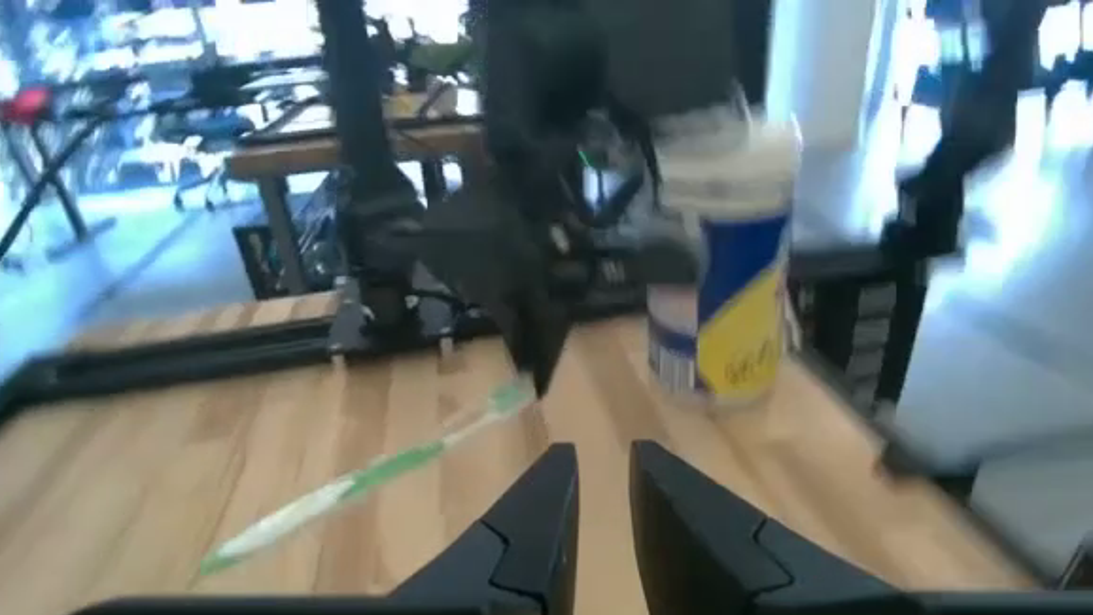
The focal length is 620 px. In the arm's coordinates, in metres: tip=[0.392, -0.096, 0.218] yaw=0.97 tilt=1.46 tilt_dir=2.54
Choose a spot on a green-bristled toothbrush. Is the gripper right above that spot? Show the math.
Green-bristled toothbrush: pixel (248, 547)
Where the gripper would land: below the image
Offset right in the image ~ -0.225 m
Offset up in the image ~ 0.210 m
Image right, in the arm's axes = (cos(yaw), sin(yaw)) = (cos(0.97), sin(0.97)) = (0.565, 0.825)
Image up, in the arm's axes = (-sin(yaw), cos(yaw)) = (-0.825, 0.565)
Move = offset right * image right + offset up * image up = -0.225 * (0.565, 0.825) + 0.210 * (-0.825, 0.565) = (-0.300, -0.067) m
New position = tip + move = (0.392, -0.096) + (-0.300, -0.067) = (0.092, -0.163) m
Length of the move = sqrt((-0.300)**2 + (-0.067)**2) = 0.307 m
Lined up (within 0.02 m)? 0.307 >= 0.02, so no
